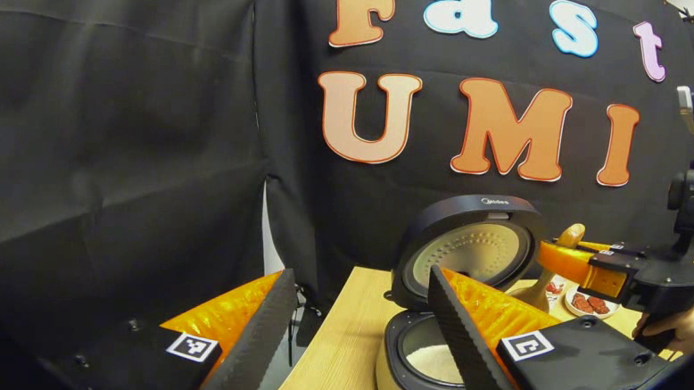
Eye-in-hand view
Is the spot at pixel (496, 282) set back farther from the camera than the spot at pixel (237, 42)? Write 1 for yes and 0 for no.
0
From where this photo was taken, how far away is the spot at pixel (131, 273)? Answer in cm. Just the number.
48.4
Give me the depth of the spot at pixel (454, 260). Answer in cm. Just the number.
42.1
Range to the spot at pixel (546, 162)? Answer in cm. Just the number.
67.8
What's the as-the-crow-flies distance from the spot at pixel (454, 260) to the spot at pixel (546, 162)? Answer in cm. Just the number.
52.5
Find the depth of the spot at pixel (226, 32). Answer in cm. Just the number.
70.7
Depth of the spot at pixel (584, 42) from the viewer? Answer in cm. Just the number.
51.2
